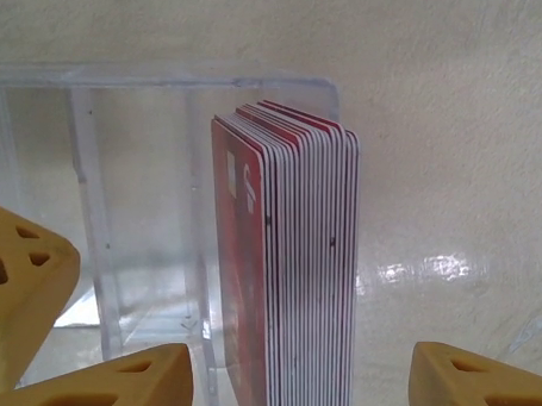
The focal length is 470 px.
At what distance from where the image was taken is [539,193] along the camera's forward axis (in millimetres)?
169

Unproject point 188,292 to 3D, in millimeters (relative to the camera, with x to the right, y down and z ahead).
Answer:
(-33, 36, 193)

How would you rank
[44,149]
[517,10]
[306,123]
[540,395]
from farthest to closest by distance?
[44,149]
[517,10]
[306,123]
[540,395]

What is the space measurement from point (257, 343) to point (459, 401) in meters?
0.05

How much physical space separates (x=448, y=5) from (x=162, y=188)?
0.12 m

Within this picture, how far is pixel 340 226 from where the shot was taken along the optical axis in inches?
3.68

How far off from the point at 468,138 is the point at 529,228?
0.144 ft

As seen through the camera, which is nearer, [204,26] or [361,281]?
[204,26]

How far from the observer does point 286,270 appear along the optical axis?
9.6cm

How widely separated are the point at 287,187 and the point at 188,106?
9.1 centimetres

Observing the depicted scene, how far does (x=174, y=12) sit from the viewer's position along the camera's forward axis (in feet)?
0.52

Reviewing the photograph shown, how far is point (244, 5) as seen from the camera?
0.16m

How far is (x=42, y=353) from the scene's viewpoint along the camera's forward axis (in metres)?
0.21

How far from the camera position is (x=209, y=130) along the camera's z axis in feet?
0.56

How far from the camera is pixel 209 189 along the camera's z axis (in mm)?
178

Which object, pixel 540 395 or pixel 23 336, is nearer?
pixel 540 395

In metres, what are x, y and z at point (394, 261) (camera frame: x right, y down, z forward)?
(0.049, 0.023, 0.182)

